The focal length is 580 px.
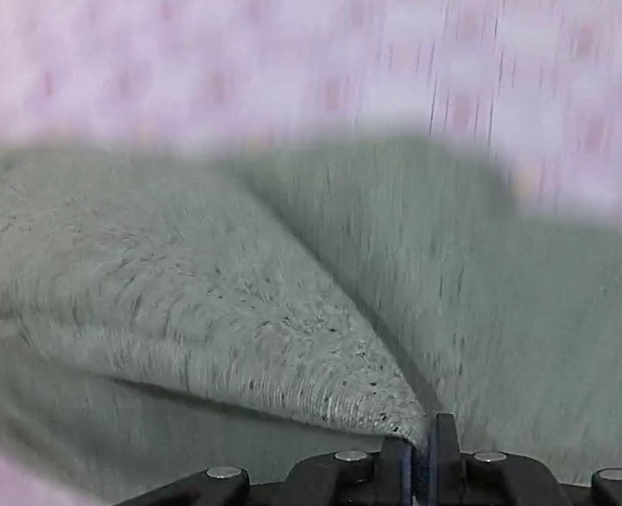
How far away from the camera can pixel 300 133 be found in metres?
0.329

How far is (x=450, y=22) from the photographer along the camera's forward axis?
0.353 metres

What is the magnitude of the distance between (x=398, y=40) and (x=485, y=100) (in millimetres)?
74

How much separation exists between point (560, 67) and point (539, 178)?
0.087 meters

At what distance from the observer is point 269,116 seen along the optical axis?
34.1 cm

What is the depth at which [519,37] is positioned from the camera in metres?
0.336

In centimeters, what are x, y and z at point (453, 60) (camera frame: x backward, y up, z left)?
(-33.6, 11.7, -8.2)

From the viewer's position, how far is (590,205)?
0.270 m

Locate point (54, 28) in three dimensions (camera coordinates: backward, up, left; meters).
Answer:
(-0.448, 0.191, 0.226)

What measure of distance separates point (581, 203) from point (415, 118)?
4.04 inches

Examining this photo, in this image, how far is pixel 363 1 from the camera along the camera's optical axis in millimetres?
377

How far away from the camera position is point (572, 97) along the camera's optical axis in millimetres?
307

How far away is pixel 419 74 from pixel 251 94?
101mm

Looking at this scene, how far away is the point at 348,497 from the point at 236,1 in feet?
1.270

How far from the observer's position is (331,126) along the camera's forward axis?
32.8cm

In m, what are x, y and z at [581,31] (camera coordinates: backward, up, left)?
(-0.332, 0.146, -0.166)

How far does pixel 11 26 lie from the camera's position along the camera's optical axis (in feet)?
1.552
